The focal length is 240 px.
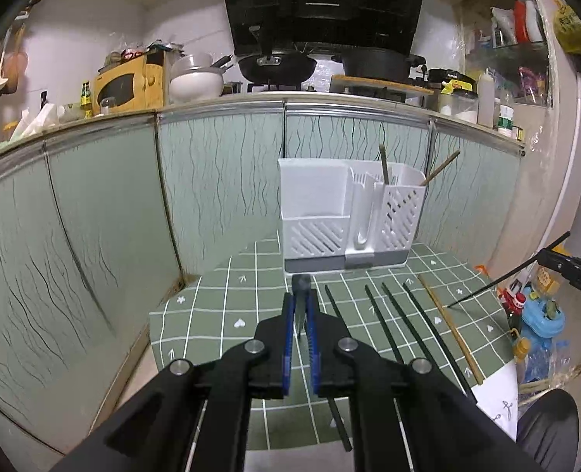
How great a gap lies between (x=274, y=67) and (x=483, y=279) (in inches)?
35.87

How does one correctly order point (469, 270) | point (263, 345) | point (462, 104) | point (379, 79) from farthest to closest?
point (379, 79) → point (462, 104) → point (469, 270) → point (263, 345)

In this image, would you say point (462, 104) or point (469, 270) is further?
point (462, 104)

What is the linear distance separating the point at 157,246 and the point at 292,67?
836 mm

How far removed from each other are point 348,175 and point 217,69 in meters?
0.621

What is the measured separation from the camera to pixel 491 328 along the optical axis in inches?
10.52

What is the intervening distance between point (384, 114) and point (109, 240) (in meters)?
0.863

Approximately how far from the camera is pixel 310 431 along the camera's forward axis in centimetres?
17.8

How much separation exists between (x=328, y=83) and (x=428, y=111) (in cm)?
66.8

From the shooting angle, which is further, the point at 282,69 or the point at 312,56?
the point at 312,56

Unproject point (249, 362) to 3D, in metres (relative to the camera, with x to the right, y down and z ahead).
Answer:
(-0.013, 0.038, 0.064)

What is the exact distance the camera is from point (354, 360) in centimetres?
6.4

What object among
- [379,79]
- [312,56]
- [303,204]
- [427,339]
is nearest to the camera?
[427,339]

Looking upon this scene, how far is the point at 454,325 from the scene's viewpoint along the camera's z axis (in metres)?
0.286

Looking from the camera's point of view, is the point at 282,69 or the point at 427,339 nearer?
the point at 427,339

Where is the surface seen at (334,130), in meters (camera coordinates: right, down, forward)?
(0.126, -0.307, 0.636)

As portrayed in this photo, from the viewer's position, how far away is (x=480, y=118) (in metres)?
0.584

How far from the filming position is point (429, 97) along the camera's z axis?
82.7 centimetres

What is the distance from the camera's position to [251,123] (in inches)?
25.64

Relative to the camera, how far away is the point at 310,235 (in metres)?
0.365

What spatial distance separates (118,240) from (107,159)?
9.35 inches

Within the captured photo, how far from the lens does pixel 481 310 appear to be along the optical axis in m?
0.305

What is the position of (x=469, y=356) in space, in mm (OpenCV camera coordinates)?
(253, 169, 233)
